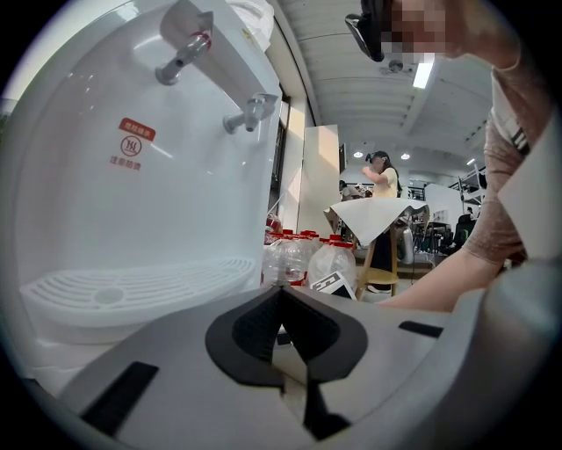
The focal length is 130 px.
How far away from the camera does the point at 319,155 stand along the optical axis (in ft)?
4.51

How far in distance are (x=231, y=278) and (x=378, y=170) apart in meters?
1.61

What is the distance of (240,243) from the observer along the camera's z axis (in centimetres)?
19.7

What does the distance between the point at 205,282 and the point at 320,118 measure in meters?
3.19

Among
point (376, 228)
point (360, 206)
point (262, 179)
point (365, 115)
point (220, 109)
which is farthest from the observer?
point (365, 115)

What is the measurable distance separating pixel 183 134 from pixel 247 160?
4.28 inches

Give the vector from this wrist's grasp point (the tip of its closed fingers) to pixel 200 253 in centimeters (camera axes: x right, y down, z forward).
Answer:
(-10.0, -1.7, 3.0)

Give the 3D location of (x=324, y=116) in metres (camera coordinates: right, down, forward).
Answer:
(0.915, -2.174, 2.213)

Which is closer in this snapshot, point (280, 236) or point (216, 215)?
point (216, 215)

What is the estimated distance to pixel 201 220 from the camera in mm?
141

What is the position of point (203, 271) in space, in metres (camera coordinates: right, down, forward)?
(-0.078, 0.050, 0.121)

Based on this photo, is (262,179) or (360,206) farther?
(360,206)

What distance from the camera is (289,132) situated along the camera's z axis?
154.0cm

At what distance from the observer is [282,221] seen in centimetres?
147.1

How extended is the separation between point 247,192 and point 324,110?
297.0cm

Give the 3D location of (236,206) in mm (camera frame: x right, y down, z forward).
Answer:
(-63, -25, 189)

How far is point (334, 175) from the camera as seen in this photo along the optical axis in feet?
4.25

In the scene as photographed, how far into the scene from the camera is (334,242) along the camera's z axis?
634 mm

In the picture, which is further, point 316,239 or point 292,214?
point 292,214

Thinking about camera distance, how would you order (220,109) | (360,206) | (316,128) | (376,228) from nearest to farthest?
1. (220,109)
2. (376,228)
3. (360,206)
4. (316,128)

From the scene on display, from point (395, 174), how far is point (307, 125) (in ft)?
4.38

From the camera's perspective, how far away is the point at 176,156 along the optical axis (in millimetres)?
107

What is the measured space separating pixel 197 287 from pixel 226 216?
104 millimetres

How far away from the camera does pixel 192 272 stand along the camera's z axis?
11.0 cm

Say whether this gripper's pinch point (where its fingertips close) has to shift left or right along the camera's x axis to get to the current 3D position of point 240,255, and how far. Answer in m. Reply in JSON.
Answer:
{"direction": "left", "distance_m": 0.069}

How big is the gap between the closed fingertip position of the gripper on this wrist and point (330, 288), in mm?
100

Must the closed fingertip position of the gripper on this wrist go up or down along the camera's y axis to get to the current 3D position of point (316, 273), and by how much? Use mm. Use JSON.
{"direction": "down", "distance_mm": 203}
